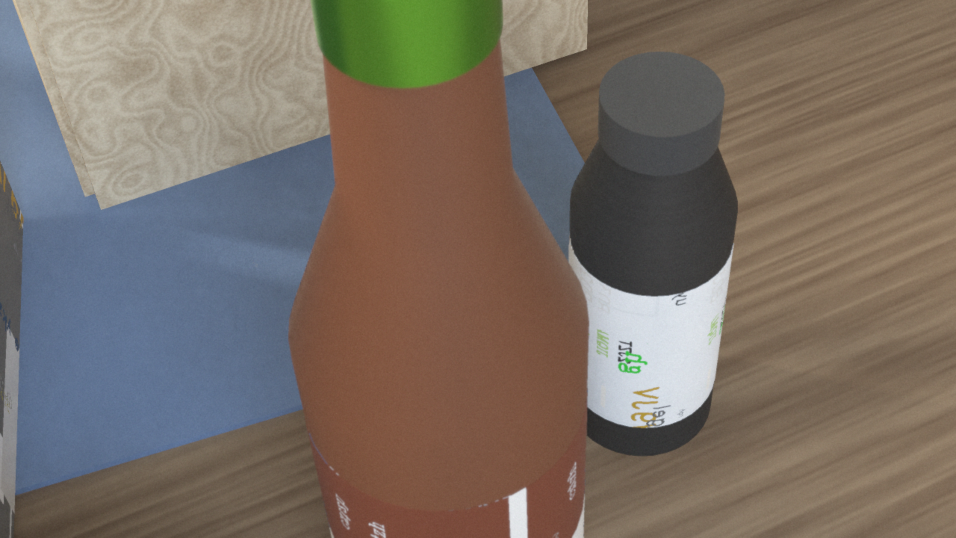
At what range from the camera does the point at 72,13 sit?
1.453 ft

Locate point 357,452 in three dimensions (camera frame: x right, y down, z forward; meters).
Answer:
(-0.023, 0.035, 0.283)

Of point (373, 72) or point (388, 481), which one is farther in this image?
point (388, 481)

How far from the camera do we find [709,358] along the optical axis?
1.345ft

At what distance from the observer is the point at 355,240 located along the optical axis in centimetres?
25.7

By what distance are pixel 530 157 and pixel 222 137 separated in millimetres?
107

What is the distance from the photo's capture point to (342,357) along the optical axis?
0.27 meters

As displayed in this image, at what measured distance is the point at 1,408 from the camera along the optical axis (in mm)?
429

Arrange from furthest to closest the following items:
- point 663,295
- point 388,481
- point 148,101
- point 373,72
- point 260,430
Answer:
point 148,101, point 260,430, point 663,295, point 388,481, point 373,72

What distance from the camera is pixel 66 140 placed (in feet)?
1.60

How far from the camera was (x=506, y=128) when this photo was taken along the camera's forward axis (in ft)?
0.81

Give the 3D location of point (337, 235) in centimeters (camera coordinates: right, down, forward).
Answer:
(-2.5, -0.6, 26.2)

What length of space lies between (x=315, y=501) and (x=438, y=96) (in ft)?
0.73

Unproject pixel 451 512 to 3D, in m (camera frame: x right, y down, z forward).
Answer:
(-0.005, 0.048, 0.291)

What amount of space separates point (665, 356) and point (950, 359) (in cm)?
11.0

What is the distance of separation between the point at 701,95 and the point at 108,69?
20.5 cm

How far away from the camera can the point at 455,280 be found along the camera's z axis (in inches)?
10.08

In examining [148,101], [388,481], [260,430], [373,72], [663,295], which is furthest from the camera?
[148,101]

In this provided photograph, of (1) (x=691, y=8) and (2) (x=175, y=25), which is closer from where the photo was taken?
(2) (x=175, y=25)

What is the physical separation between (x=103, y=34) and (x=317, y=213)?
9.3 cm

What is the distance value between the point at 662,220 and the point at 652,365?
5.4 centimetres

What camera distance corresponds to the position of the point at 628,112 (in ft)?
1.14

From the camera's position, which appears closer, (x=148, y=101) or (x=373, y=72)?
(x=373, y=72)
